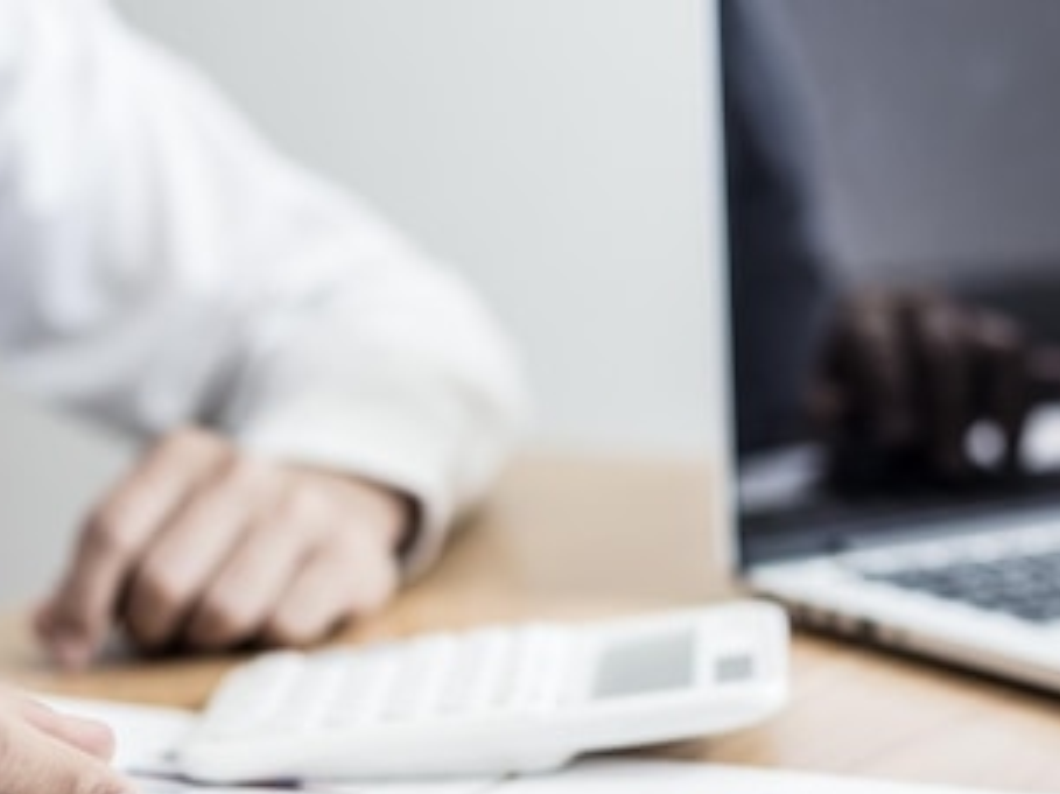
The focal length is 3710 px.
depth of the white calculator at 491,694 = 89.2 cm
